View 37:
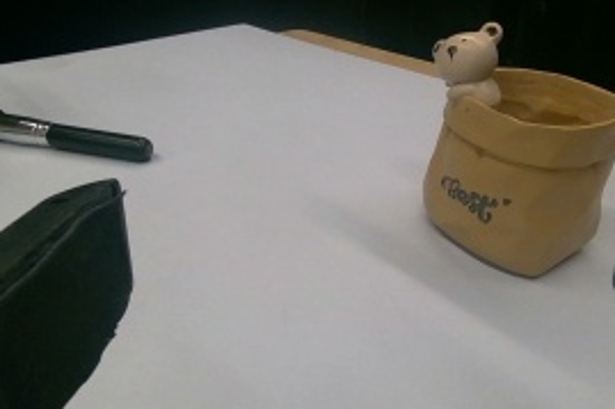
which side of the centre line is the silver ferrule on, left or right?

Left.

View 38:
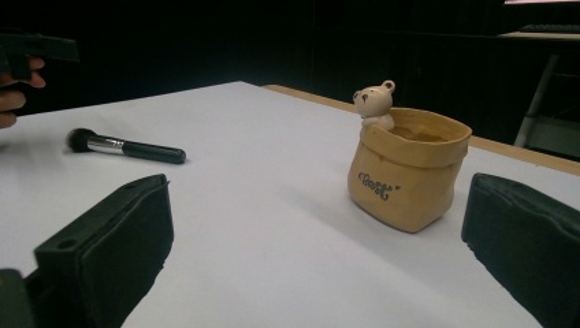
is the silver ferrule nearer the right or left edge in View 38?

Left.

